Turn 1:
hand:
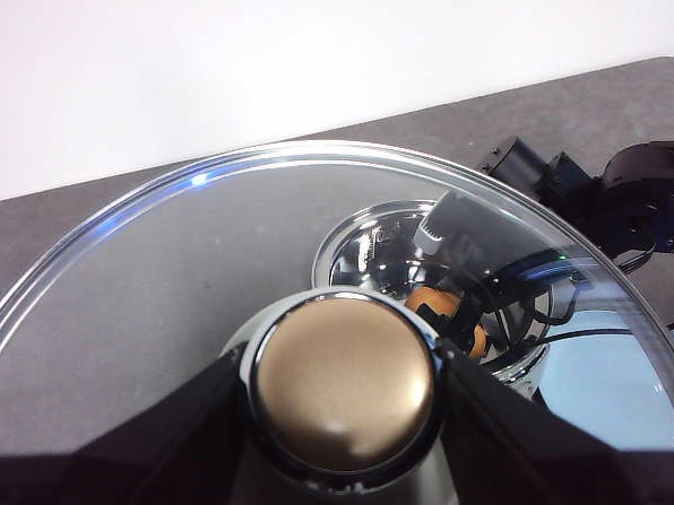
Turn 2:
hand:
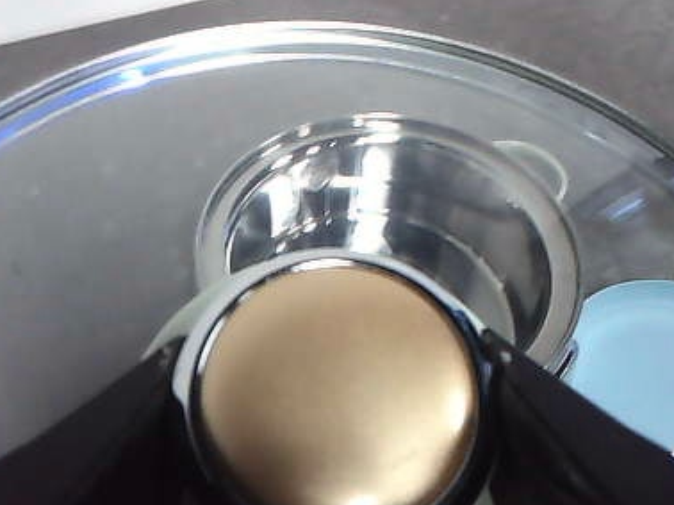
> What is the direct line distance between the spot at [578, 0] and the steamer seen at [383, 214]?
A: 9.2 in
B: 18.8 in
B
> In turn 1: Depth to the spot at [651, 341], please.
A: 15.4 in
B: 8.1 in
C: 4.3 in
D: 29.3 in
B
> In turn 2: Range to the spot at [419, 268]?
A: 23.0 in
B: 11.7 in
A
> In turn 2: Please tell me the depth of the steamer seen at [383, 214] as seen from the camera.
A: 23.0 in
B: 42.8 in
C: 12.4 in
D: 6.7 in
A
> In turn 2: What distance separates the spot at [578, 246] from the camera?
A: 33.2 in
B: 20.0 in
B
